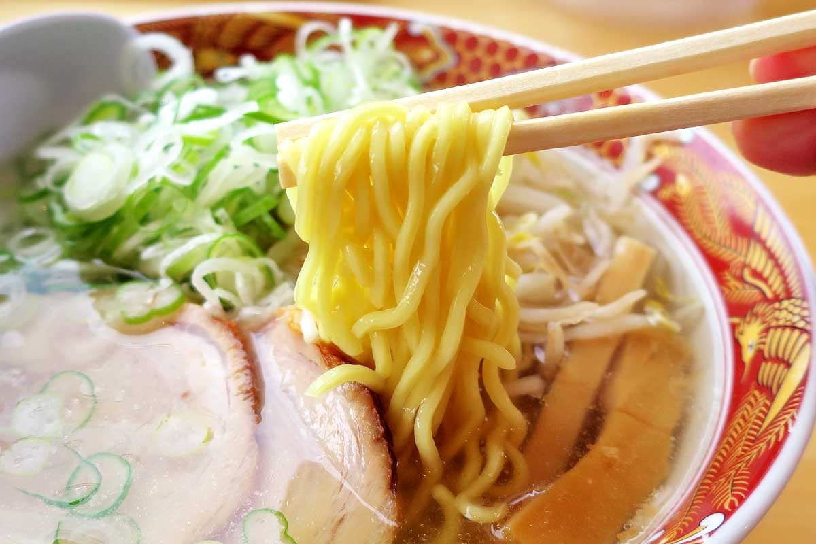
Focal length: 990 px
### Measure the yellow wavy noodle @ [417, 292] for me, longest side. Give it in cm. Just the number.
9.0

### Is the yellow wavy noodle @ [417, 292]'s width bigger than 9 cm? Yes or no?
No

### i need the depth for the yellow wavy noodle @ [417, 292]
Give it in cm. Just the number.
20.4

